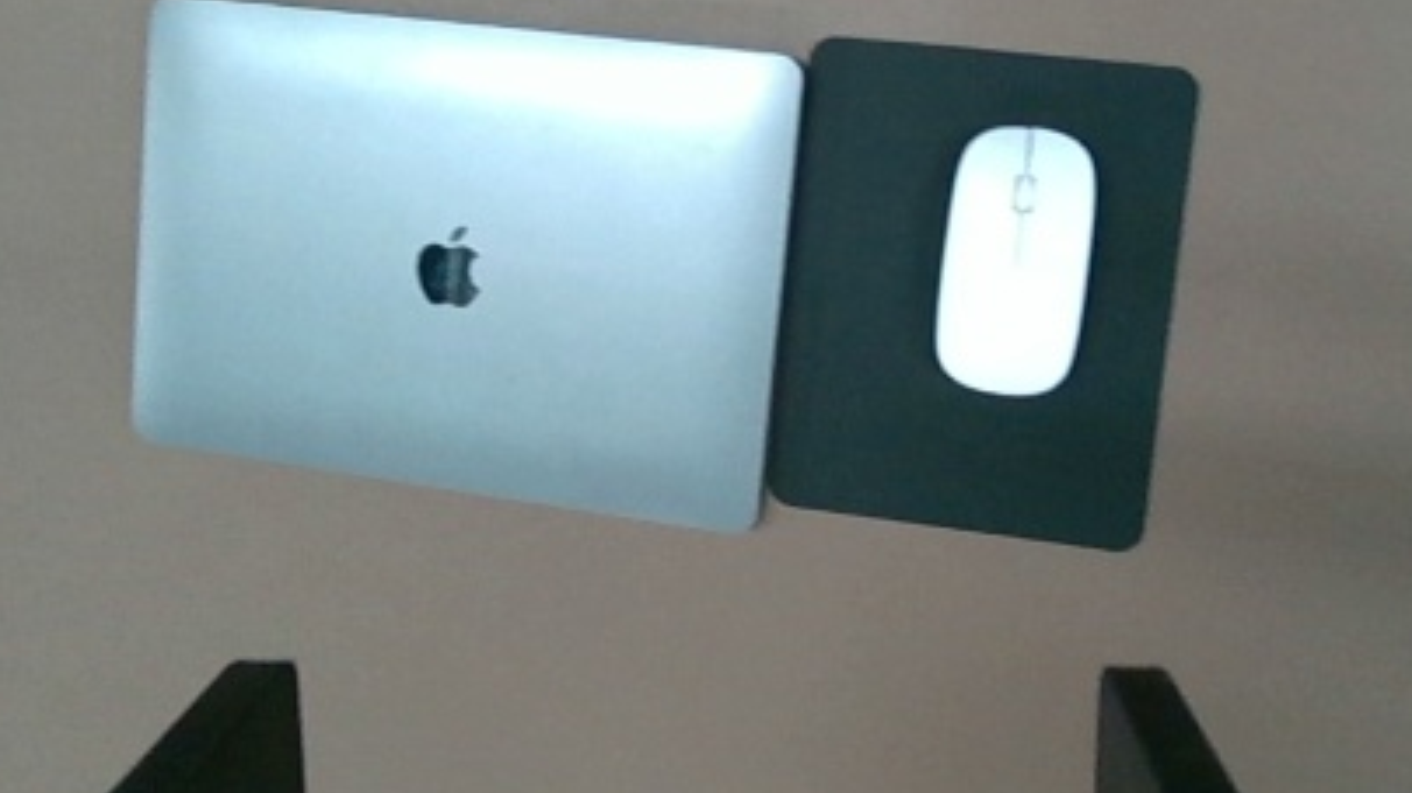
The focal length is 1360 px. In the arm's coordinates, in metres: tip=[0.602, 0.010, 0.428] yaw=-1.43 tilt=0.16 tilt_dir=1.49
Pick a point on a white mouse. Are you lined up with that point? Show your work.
White mouse: pixel (1025, 183)
Where the gripper would land: (912, 312)
Offset right in the picture ≈ 0.048 m
Offset up in the picture ≈ 0.056 m
Picture right, in the arm's axes = (cos(yaw), sin(yaw)) = (cos(-1.43), sin(-1.43)) = (0.140, -0.990)
Picture up, in the arm's axes = (-sin(yaw), cos(yaw)) = (0.990, 0.140)
Move = offset right * picture right + offset up * picture up = 0.048 * (0.140, -0.990) + 0.056 * (0.990, 0.140) = (0.062, -0.040) m
Goal = tip + move = (0.602, 0.010) + (0.062, -0.040) = (0.664, -0.030) m
Distance to move = sqrt(0.062^2 + (-0.040)^2) = 0.074 m
Lined up (within 0.02 m)? 0.074 >= 0.02, so no
